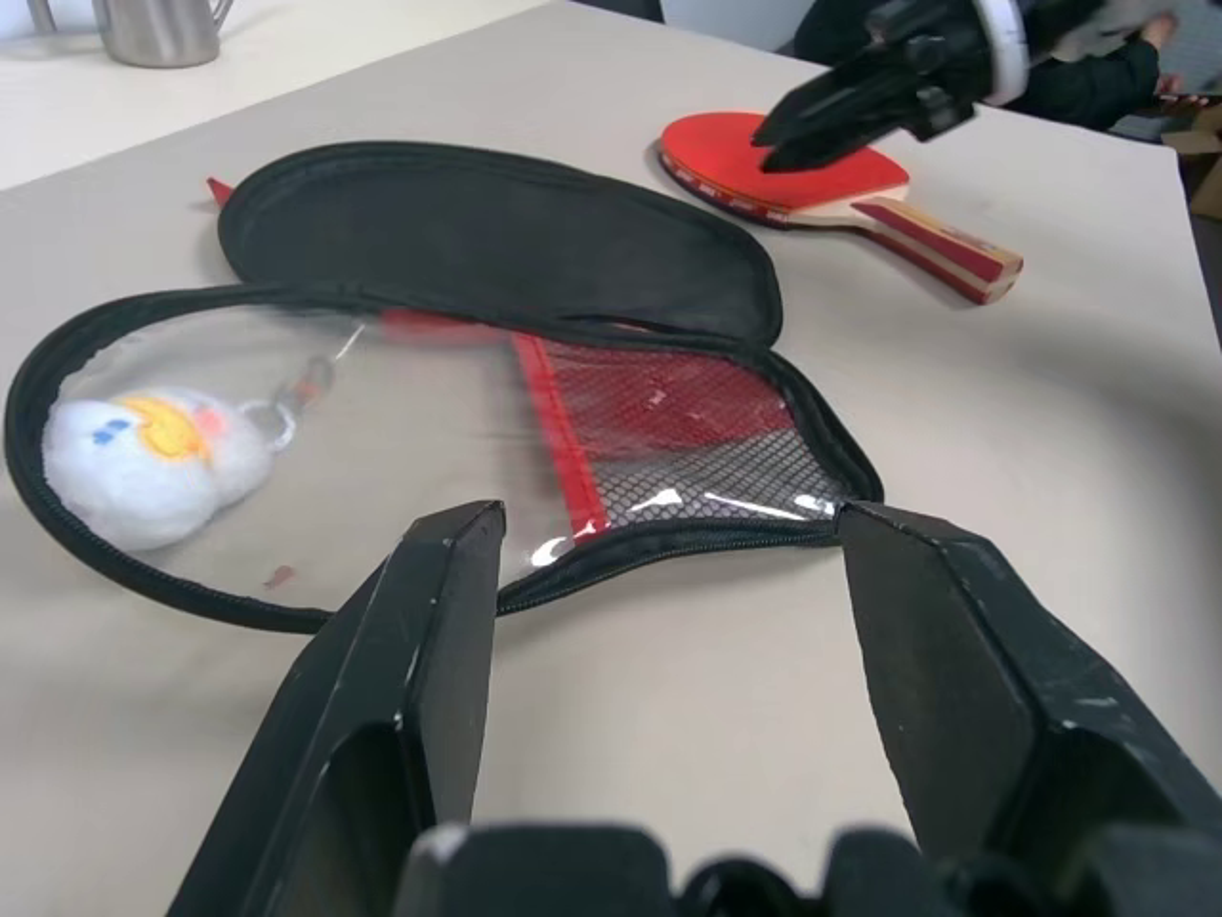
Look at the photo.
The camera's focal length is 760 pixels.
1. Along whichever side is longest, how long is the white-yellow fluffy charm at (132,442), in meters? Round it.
Around 0.06 m, longest side.
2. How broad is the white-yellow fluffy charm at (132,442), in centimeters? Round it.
My estimate is 4 cm.
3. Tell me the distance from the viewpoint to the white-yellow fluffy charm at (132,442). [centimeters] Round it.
Roughly 20 cm.
